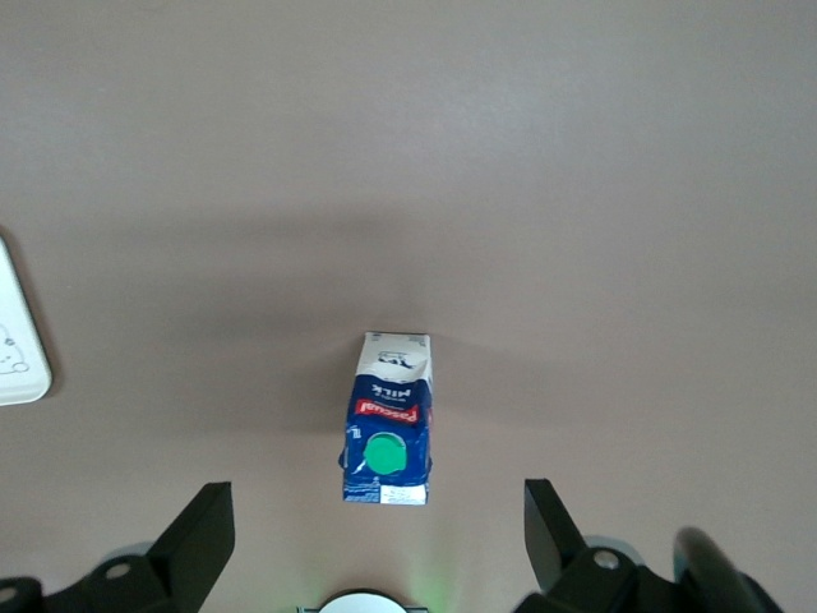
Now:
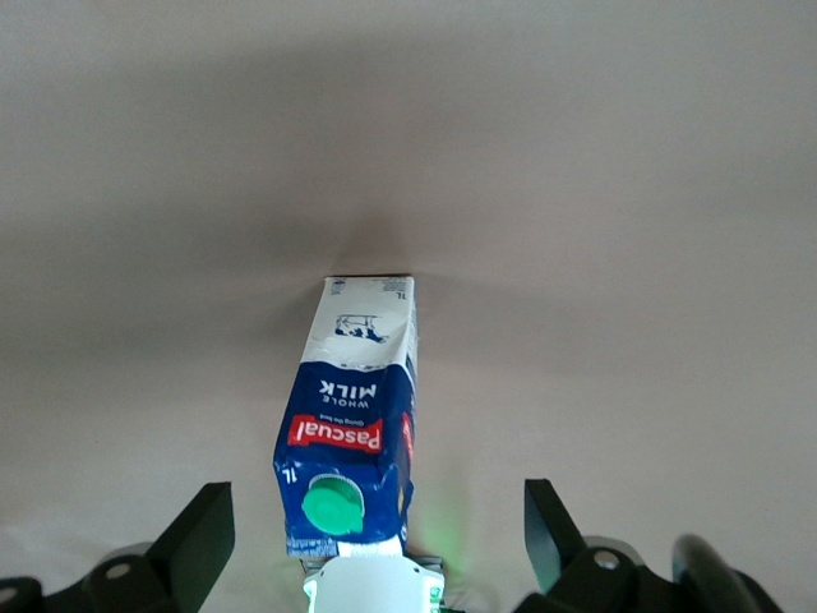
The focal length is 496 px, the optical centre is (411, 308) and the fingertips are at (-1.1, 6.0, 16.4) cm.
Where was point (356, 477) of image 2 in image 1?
[401, 434]
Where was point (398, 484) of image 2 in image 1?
[427, 446]
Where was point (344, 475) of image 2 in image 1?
[393, 432]
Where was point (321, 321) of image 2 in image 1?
[367, 354]
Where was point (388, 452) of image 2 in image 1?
[423, 421]
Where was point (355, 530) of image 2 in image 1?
[399, 469]
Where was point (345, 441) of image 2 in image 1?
[392, 416]
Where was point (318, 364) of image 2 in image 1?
[369, 376]
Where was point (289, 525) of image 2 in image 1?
[350, 472]
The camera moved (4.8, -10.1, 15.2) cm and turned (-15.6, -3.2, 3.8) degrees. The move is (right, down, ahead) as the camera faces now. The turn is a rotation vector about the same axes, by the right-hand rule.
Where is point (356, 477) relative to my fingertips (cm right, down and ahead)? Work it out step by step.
Same point in image 1: (401, 434)
Lens distortion: small
Corrected for the turn = (401, 434) rotated by (15.6, 3.2, -3.8) degrees = (432, 296)
Shift in y = 296 − 477 = -181 px
Pixels from centre = 296 − 308 = -12 px
Depth = (focal length × move down − pixels from centre × move ahead) / shift = (496 × (-10.1) − (-12) × 15.2) / (-181) = (-5009.6 − (-182.4)) / (-181) = -4827.2 / (-181) = 26.7 cm
Right of the camera = (x − centre x) × depth / focal length = (356 − 411) × 26.7 / 496 = -3.0 cm
Down from the camera = (y − centre y) × depth / focal length = (477 − 308) × 26.7 / 496 = 9.1 cm
From the fingertips = (right, down, depth) − fingertips = (-3.0, 9.1, 26.7) − (-1.1, 6.0, 16.4) = (-1.9, 3.1, 10.3) cm
Would closing now pinch that exact spot? no
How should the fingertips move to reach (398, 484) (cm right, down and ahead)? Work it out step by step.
Same point in image 1: (427, 446)
Lens distortion: small
Corrected for the turn = (427, 446) rotated by (15.6, 3.2, -3.8) degrees = (458, 306)
Shift in y = 306 − 484 = -178 px
Pixels from centre = 306 − 308 = -2 px
Depth = (focal length × move down − pixels from centre × move ahead) / shift = (496 × (-10.1) − (-2) × 15.2) / (-178) = (-5009.6 − (-30.4)) / (-178) = -4979.2 / (-178) = 28.0 cm
Right of the camera = (x − centre x) × depth / focal length = (398 − 411) × 28.0 / 496 = -0.7 cm
Down from the camera = (y − centre y) × depth / focal length = (484 − 308) × 28.0 / 496 = 9.9 cm
From the fingertips = (right, down, depth) − fingertips = (-0.7, 9.9, 28.0) − (-1.1, 6.0, 16.4) = (0.4, 3.9, 11.6) cm
Would closing now pinch that exact spot? no
